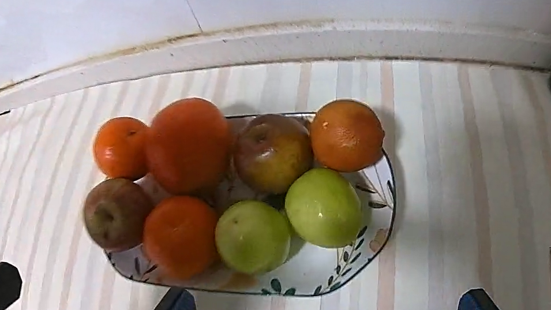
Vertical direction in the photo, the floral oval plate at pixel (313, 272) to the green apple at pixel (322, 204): up.
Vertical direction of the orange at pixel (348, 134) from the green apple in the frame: up
